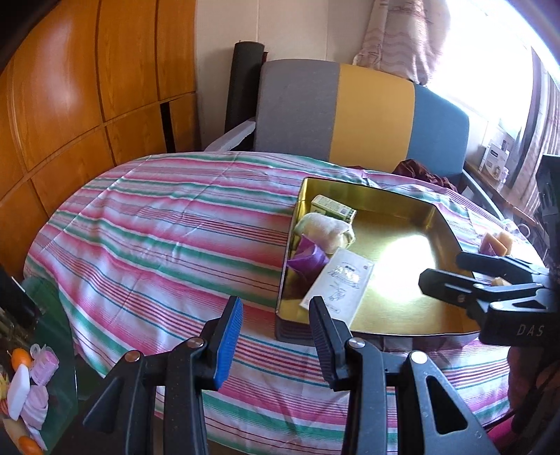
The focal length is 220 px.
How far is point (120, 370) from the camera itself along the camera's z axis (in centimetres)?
5.2

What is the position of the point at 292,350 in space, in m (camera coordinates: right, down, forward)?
(0.018, 0.112, 0.208)

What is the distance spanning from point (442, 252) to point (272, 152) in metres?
0.900

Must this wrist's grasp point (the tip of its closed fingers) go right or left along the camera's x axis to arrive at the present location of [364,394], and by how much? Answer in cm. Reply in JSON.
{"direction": "right", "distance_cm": 2.6}

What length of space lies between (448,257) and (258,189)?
388 millimetres

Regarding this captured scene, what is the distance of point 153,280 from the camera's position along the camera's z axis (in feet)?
0.875

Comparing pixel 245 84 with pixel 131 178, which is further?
pixel 245 84

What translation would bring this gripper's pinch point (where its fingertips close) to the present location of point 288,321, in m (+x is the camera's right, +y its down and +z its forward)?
(0.012, 0.033, 0.051)

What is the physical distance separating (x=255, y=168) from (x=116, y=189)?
38.7 cm

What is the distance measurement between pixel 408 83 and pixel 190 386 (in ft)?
3.971

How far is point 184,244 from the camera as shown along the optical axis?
1.054ft

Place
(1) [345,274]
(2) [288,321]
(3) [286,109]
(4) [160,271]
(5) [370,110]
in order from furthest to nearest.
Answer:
(3) [286,109]
(5) [370,110]
(4) [160,271]
(1) [345,274]
(2) [288,321]

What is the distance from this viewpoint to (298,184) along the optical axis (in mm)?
451

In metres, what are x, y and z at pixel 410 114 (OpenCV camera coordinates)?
(0.638, -0.613, 0.725)

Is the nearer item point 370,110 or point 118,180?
point 118,180

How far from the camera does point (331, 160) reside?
0.950 metres

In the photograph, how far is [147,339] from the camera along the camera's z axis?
20.4 cm

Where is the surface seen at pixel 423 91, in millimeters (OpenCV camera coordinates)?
(717, -738, 649)

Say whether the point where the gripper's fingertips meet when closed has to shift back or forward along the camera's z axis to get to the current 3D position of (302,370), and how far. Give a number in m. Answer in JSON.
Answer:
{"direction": "forward", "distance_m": 0.061}

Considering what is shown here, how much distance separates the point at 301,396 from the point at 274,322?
89mm

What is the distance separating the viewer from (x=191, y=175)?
0.484 metres

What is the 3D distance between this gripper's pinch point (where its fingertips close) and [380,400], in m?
0.092

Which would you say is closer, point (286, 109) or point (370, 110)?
point (370, 110)

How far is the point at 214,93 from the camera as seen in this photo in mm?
1093

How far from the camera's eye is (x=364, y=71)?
0.693 metres

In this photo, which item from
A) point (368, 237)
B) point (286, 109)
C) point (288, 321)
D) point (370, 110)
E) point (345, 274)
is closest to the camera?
point (288, 321)

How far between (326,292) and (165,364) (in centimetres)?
16.5
